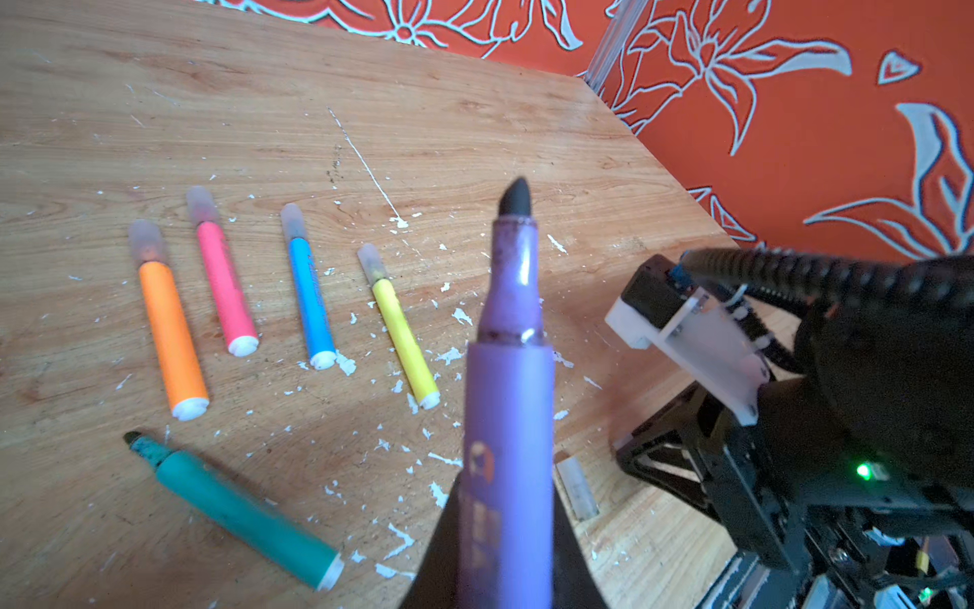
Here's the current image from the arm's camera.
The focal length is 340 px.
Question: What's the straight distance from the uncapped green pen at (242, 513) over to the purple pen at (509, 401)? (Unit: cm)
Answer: 18.7 centimeters

